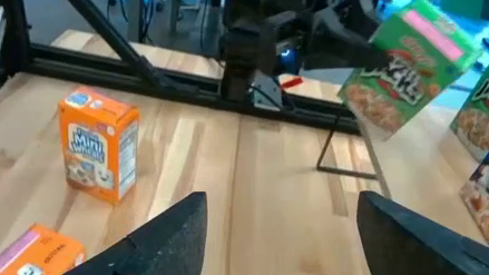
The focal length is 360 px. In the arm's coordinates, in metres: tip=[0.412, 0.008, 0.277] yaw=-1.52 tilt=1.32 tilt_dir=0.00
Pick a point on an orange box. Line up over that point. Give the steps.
Orange box: pixel (97, 119)
Going straight down, the gripper lands: below the image
Gap right in the image ≈ -0.149 m
Gap up in the image ≈ 0.241 m
Image right, in the arm's axes = (cos(yaw), sin(yaw)) = (cos(-1.52), sin(-1.52)) = (0.051, -0.999)
Image up, in the arm's axes = (-sin(yaw), cos(yaw)) = (0.999, 0.051)
Move = gap right × image right + gap up × image up = -0.149 × (0.051, -0.999) + 0.241 × (0.999, 0.051) = (0.233, 0.161) m
New position = tip + move = (0.412, 0.008) + (0.233, 0.161) = (0.645, 0.169) m
Length of the move = √(0.233² + 0.161²) = 0.283 m
Already lined up (within 0.02 m)? 0.283 ≥ 0.02, so no
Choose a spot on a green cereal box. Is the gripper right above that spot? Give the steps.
Green cereal box: pixel (433, 51)
Going straight down, the gripper lands: below the image
Gap right in the image ≈ 0.146 m
Gap up in the image ≈ 0.228 m
Image right, in the arm's axes = (cos(yaw), sin(yaw)) = (cos(-1.52), sin(-1.52)) = (0.051, -0.999)
Image up, in the arm's axes = (-sin(yaw), cos(yaw)) = (0.999, 0.051)
Move = gap right × image right + gap up × image up = 0.146 × (0.051, -0.999) + 0.228 × (0.999, 0.051) = (0.235, -0.134) m
New position = tip + move = (0.412, 0.008) + (0.235, -0.134) = (0.647, -0.126) m
Length of the move = √(0.235² + (-0.134)²) = 0.271 m
Lined up (within 0.02 m)? 0.271 ≥ 0.02, so no
